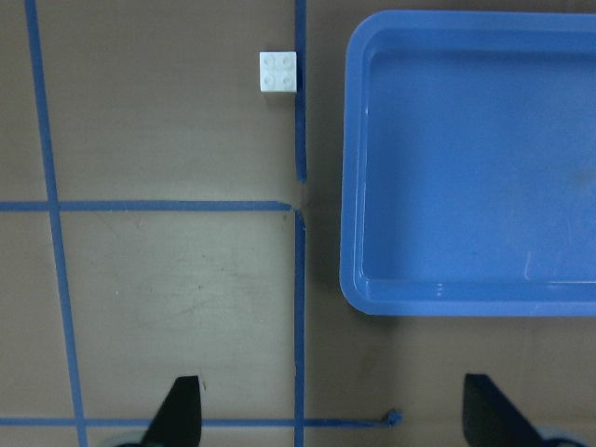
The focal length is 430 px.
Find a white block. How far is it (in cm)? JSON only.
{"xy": [277, 64], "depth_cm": 37.6}
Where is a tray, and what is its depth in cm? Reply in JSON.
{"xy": [468, 200], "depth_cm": 42.2}
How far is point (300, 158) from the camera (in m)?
0.41
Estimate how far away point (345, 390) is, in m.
0.47
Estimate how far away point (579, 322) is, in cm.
45.2
